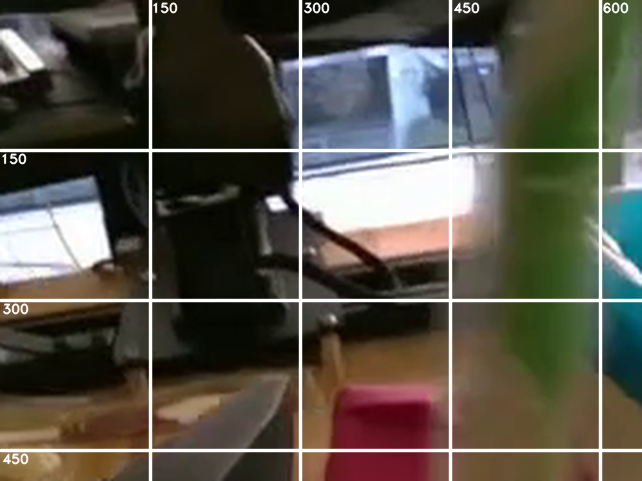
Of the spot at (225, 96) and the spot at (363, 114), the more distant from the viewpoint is the spot at (363, 114).
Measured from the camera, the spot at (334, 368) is 46.3 cm away.
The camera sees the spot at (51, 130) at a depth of 82.6 cm.
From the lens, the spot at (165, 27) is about 43.2 cm away.
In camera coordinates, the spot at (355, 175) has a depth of 339.1 cm.
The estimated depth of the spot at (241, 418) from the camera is 8.9 cm.
